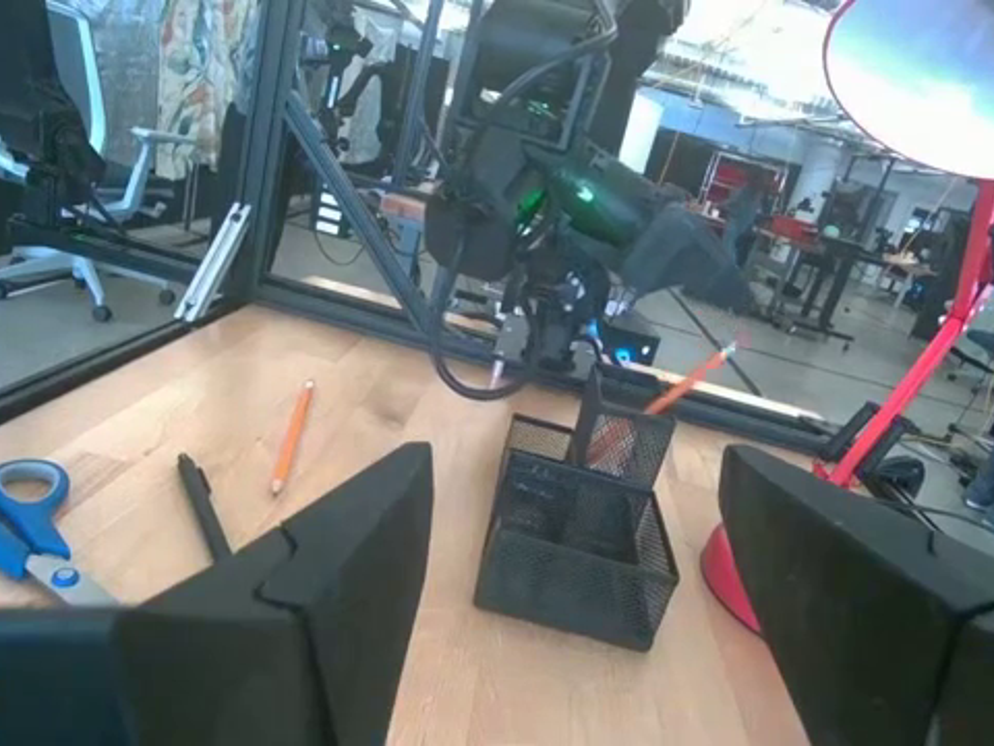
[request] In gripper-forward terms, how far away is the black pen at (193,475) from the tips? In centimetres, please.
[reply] approx. 27.9 cm
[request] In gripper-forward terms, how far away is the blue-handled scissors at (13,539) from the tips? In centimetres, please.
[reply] approx. 18.9 cm
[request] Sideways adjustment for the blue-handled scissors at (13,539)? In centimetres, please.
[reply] 25.8 cm to the left
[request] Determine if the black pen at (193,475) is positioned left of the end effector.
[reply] yes
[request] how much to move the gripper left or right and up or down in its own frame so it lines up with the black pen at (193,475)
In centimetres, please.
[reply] 20.7 cm to the left, 15.8 cm down
